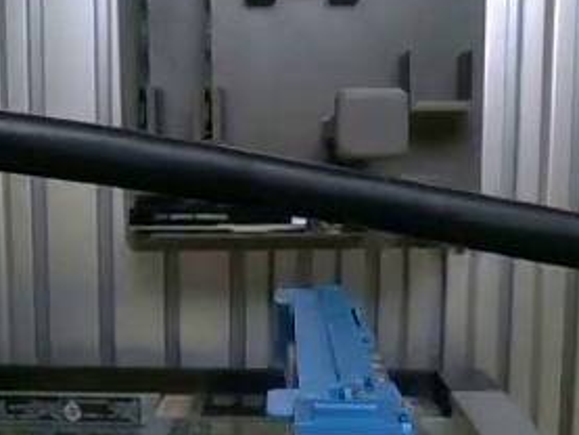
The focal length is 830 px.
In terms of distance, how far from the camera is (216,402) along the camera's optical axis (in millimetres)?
464

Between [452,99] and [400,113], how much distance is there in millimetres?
142

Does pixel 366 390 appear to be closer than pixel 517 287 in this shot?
Yes

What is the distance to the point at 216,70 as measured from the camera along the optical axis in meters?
0.471

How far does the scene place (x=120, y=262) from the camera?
0.488m

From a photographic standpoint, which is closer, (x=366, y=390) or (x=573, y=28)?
(x=366, y=390)

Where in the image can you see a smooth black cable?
[241,178]

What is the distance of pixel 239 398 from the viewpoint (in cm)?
47.4

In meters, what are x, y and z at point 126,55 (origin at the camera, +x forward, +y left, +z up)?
(0.465, 0.091, 0.091)

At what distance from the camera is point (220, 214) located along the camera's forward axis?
0.406m

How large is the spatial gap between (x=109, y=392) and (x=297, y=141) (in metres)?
0.184

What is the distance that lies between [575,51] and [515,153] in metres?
0.069

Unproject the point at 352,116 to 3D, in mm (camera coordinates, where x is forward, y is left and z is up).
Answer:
(339, -26, 41)

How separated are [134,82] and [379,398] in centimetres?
34.7

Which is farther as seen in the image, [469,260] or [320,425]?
[469,260]

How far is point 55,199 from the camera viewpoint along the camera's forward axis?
485 millimetres

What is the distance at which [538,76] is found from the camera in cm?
48.1

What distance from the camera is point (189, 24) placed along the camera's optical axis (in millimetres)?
469
